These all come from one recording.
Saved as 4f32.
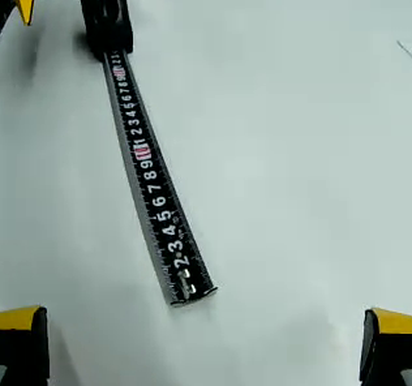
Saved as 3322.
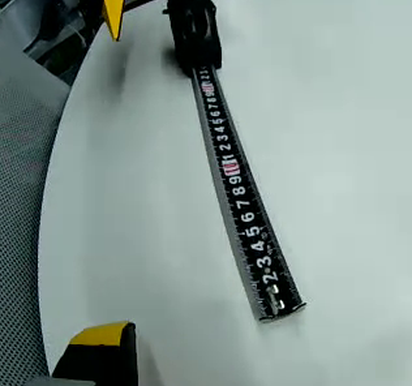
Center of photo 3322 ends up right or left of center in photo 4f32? left
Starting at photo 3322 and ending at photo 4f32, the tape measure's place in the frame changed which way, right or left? left
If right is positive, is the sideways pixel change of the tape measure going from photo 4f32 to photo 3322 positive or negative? positive
